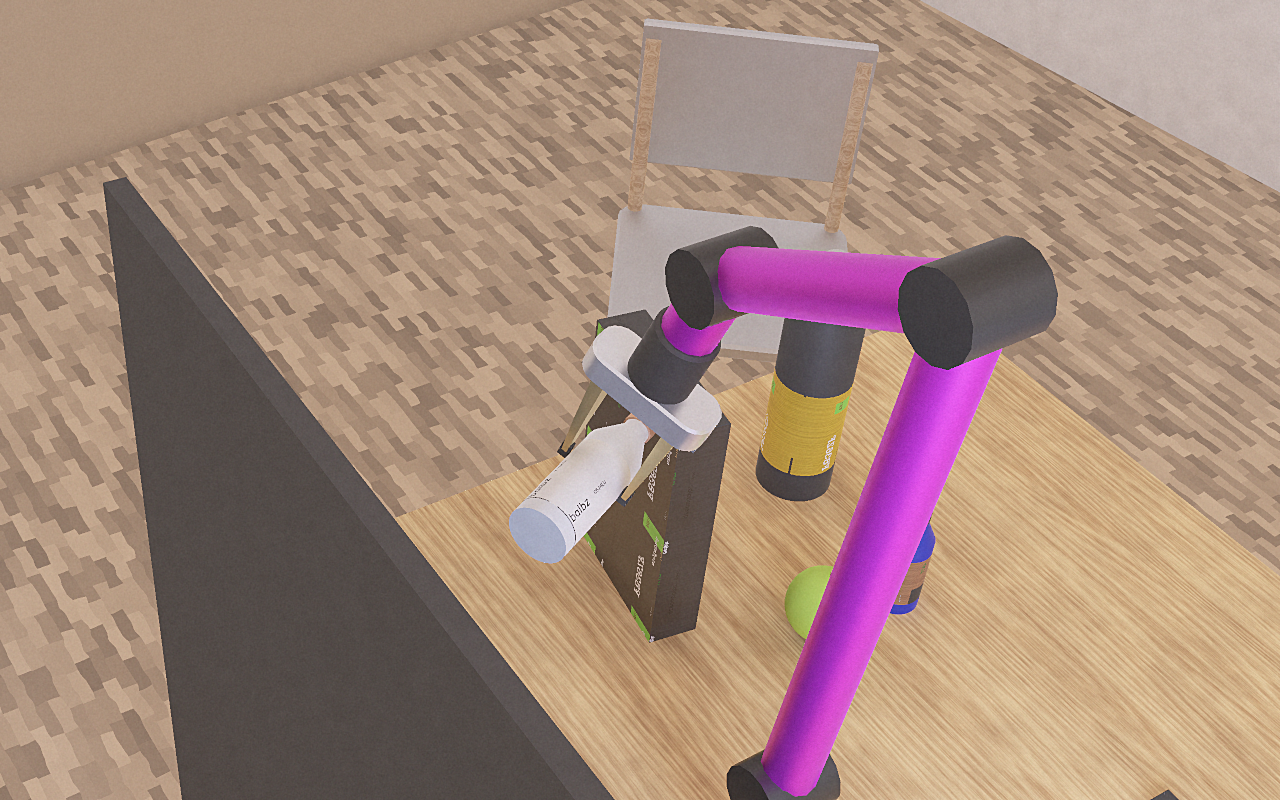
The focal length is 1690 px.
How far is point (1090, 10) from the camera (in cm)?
462.7
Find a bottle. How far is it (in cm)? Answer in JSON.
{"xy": [807, 407], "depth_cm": 183.7}
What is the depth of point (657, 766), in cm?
162.3
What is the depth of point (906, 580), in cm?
177.3
